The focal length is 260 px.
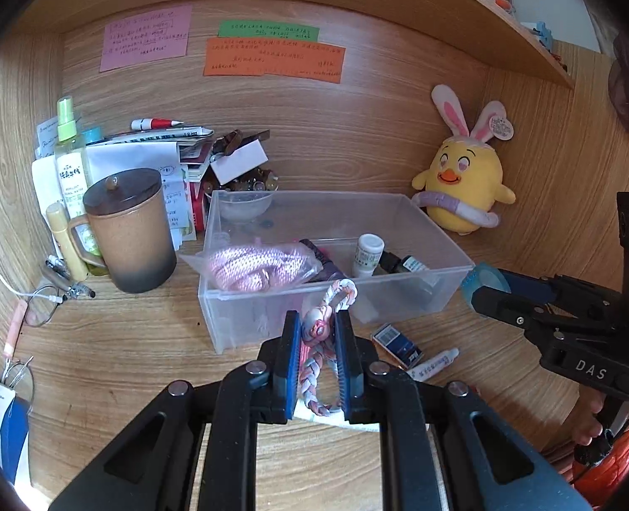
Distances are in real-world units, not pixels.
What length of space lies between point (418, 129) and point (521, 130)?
209 mm

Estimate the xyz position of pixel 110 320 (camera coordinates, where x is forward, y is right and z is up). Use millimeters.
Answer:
(200, -214, -68)

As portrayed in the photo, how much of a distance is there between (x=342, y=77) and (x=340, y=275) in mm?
308

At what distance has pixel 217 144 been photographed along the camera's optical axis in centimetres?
33.4

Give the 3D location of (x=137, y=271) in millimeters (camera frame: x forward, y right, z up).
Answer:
(217, -180, -16)

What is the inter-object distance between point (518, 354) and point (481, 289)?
0.19 metres

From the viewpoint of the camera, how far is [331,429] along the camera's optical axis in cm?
16.4

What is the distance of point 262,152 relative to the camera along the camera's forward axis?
31.5cm

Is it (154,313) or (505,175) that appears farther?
(505,175)

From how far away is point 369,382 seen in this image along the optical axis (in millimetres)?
72

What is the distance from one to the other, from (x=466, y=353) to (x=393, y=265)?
131 millimetres

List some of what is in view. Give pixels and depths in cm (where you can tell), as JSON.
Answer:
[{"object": "clear plastic bin", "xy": [319, 201]}, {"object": "charm", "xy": [319, 347], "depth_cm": 12.0}, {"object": "brown lidded mug", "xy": [129, 231], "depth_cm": 19.0}, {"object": "yellow plush chick", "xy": [465, 184], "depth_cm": 35.7}]

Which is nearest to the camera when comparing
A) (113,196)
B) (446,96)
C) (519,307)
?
(519,307)

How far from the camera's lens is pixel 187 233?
0.31m

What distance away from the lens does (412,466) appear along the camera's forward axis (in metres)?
0.04

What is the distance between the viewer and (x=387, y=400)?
61 millimetres

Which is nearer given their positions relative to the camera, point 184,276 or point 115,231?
point 115,231

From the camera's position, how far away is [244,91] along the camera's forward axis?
1.024 feet
